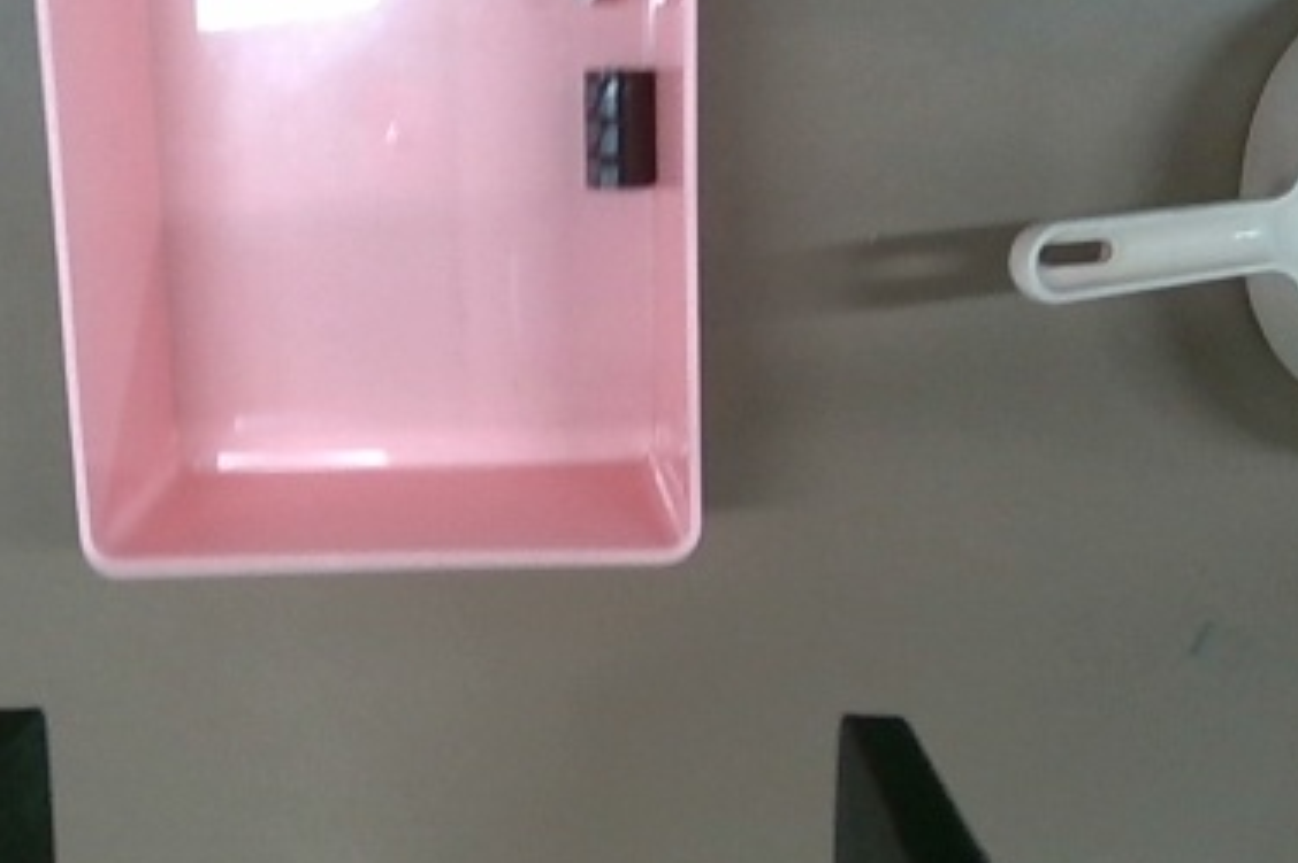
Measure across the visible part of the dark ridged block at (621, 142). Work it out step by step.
Real size: about 4.9 cm
Opposite edges: (621, 70), (621, 188)
Size in the image = 188 - 70 = 118 px
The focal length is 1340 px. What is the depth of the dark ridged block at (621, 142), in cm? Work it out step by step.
Distance from the camera = focal length * real size / size in the image = 1340 * 4.9 / 118 = 55.6 cm
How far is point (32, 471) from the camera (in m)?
0.611
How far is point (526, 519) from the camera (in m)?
0.541
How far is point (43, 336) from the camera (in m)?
0.602
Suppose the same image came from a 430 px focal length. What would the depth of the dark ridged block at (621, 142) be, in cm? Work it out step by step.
Distance from the camera = focal length * real size / size in the image = 430 * 4.9 / 118 = 17.9 cm
